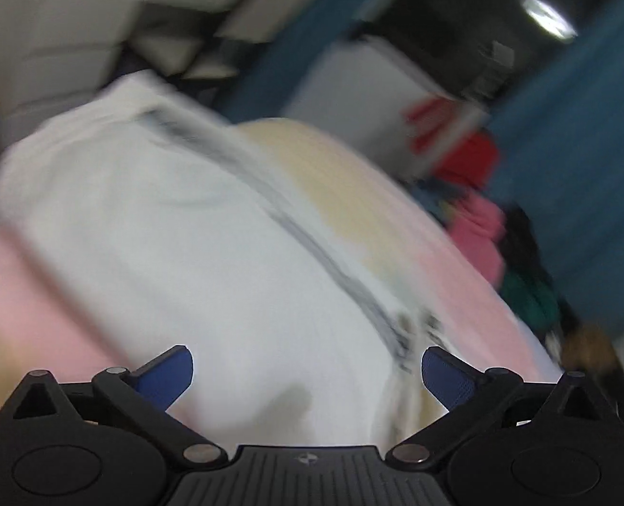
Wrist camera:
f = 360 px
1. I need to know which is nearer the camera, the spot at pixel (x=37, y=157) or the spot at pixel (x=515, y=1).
the spot at pixel (x=37, y=157)
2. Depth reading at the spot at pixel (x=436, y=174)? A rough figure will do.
156 centimeters
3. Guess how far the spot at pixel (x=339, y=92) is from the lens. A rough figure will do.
193 centimeters
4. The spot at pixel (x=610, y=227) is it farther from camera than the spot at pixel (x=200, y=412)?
yes
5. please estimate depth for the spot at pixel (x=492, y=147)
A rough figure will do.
141 centimeters
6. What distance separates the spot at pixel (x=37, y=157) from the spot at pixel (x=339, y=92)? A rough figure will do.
196 centimeters
